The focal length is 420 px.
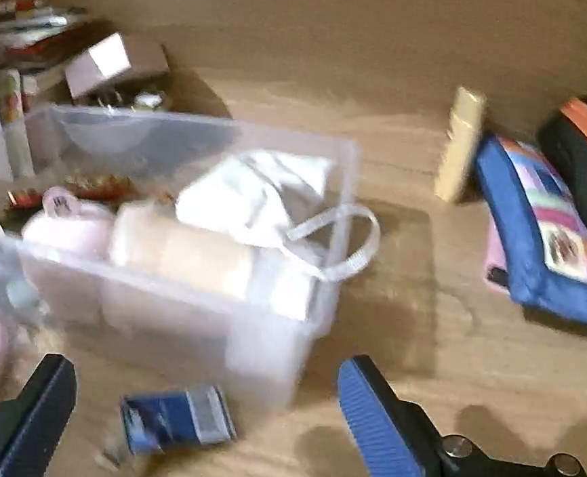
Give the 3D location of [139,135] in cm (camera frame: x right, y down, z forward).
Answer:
(-11.4, -8.0, 29.4)

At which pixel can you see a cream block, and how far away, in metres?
[459,154], 0.329 metres

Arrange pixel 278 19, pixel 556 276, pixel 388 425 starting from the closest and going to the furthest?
pixel 388 425
pixel 556 276
pixel 278 19

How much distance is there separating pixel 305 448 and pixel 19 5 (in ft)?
1.601

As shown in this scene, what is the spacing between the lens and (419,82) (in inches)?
13.85

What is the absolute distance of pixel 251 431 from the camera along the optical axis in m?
0.182

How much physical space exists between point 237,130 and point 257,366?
16.7 cm

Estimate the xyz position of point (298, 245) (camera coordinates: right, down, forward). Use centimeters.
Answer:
(0.2, 0.3, 19.0)

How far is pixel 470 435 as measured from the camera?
18.9cm

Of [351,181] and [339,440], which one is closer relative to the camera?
[339,440]

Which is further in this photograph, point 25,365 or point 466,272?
point 466,272

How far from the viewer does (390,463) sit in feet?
0.258

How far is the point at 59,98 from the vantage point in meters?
0.332

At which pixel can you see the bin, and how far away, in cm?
(167, 296), 15.3 cm

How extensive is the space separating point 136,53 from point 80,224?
204 mm

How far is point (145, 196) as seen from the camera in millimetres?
306

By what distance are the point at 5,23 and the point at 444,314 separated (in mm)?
457

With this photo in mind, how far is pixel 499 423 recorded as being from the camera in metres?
0.195

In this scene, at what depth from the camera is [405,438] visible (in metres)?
0.077
